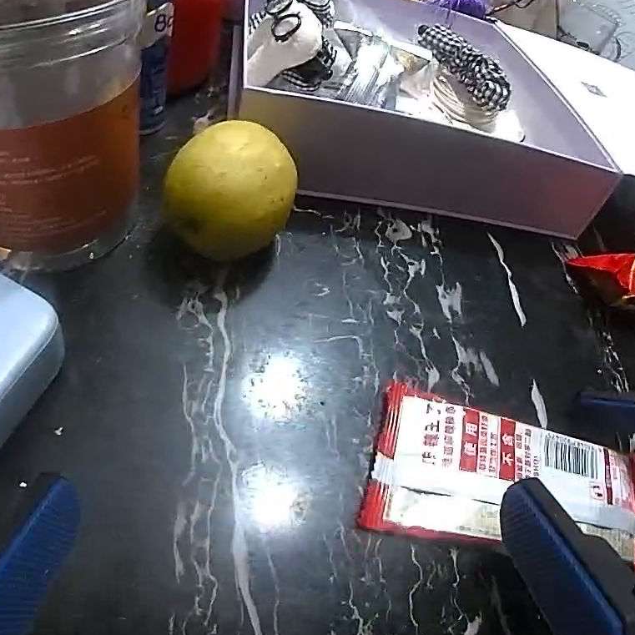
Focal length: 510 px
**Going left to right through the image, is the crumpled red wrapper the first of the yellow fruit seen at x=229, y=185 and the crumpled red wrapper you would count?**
No

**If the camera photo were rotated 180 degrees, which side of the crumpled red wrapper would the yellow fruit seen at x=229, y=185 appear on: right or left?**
Right

